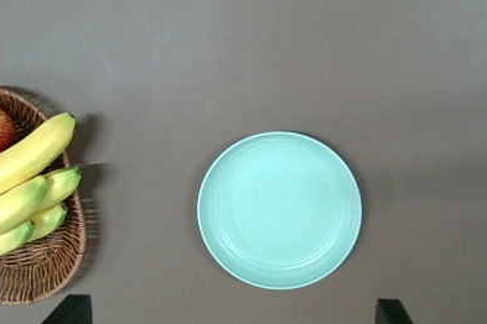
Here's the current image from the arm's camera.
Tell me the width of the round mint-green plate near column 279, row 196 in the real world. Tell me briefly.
19.9 cm, roughly.
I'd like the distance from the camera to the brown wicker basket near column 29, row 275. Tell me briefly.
Estimated at 62.3 cm.
